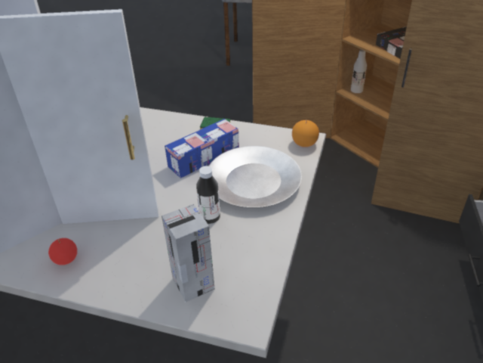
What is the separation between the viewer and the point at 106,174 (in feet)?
3.771

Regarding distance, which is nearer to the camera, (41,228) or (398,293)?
(41,228)

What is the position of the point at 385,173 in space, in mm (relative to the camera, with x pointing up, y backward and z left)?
(34, -2114, -622)

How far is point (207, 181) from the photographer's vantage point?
115.7 centimetres

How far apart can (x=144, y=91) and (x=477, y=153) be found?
1.987 m

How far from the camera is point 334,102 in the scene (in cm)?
250.1

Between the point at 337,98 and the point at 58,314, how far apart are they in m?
1.636

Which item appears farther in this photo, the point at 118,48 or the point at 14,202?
the point at 14,202

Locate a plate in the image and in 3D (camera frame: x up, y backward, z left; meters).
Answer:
(255, 176), at (0.014, -1.364, -0.039)

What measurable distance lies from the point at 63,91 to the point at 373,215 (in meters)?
1.560

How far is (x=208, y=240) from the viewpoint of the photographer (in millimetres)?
974

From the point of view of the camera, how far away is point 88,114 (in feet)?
3.421

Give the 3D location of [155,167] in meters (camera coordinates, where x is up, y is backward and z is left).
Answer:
(0.040, -1.412, 0.247)

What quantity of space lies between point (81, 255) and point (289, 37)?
1509 mm

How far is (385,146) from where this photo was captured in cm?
203.0

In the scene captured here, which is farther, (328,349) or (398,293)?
(398,293)

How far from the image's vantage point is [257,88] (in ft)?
7.936

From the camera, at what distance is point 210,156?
140.1 centimetres
